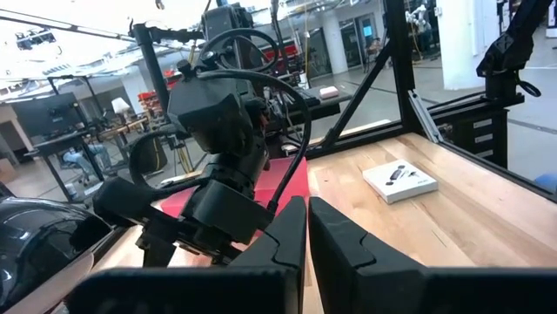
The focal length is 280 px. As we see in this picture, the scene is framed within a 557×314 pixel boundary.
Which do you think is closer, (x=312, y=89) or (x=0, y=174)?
(x=312, y=89)

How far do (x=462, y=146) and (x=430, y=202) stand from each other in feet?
1.402

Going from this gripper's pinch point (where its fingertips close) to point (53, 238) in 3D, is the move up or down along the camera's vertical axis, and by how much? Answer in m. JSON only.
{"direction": "down", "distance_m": 0.043}

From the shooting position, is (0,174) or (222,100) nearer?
(222,100)

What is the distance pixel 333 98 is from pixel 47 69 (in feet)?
16.689

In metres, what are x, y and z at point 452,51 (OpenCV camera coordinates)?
(2.214, -1.408, 3.612)

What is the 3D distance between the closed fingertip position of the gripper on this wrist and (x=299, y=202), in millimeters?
12

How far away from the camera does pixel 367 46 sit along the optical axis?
4425 mm

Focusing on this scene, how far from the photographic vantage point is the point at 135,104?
174.13 inches

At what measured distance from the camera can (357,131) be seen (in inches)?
31.53

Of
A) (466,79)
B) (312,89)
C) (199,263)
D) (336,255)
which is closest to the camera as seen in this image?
(336,255)

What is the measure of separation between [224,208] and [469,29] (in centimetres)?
441.0

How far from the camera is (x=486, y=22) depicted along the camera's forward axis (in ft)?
11.468

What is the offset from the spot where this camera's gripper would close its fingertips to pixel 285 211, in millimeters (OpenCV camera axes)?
(-9, -3, -19)

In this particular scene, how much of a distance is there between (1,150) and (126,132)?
5.910ft

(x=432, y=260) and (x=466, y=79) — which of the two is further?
(x=466, y=79)

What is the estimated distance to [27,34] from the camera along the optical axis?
420.1cm

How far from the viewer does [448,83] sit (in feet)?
12.300

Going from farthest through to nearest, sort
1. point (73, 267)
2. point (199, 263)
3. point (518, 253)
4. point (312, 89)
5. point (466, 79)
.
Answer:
point (466, 79) → point (312, 89) → point (199, 263) → point (518, 253) → point (73, 267)

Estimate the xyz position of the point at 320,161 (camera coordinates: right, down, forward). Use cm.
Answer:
(10.1, 0.4, 71.5)

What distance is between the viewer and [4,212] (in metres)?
0.218

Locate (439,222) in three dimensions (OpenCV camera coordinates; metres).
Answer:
(0.212, 0.084, 0.374)

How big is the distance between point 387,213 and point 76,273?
388 millimetres

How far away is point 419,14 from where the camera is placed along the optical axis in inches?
178.77

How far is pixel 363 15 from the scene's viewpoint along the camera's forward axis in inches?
170.74

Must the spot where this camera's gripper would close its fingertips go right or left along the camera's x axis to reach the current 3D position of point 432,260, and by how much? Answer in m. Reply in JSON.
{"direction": "right", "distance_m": 0.162}

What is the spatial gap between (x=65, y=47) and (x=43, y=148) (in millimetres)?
1840
